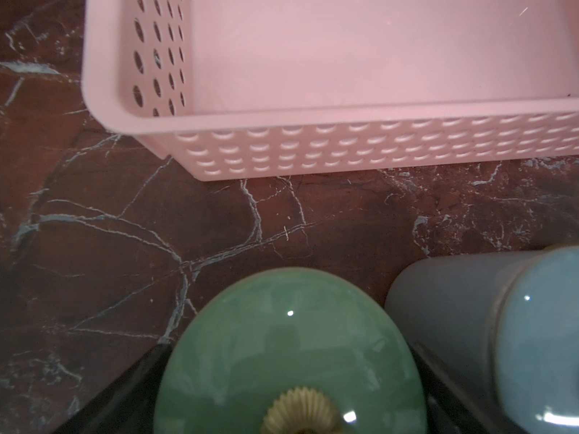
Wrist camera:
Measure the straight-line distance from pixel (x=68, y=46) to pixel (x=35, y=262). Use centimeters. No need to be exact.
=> approx 14 centimeters
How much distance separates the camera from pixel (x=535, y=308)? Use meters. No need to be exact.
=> The camera is 0.08 meters from pixel (x=535, y=308).
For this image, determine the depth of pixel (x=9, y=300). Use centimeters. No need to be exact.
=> 14 centimeters, roughly.
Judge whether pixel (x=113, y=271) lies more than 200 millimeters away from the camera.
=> no
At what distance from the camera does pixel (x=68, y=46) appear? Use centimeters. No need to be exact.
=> It's roughly 17 centimeters from the lens.
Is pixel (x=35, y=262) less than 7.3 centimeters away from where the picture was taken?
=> no
